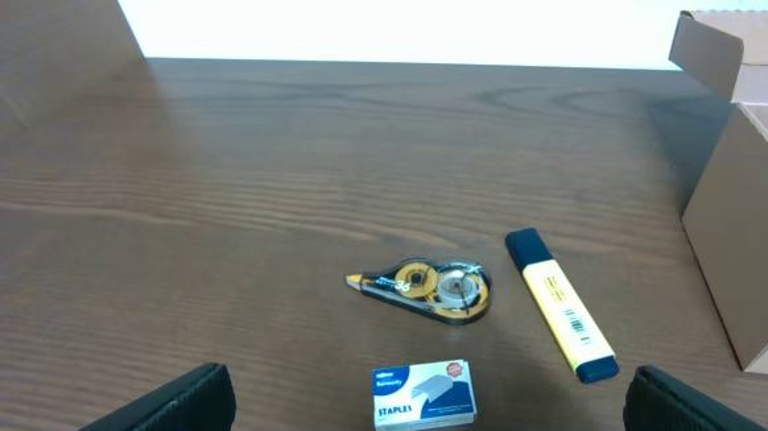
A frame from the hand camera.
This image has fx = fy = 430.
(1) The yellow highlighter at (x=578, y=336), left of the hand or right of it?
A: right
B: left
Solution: A
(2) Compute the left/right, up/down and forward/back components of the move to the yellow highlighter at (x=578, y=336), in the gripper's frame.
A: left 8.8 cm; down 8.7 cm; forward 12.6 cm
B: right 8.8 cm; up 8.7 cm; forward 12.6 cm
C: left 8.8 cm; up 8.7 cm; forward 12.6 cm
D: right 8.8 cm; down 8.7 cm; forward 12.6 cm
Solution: D
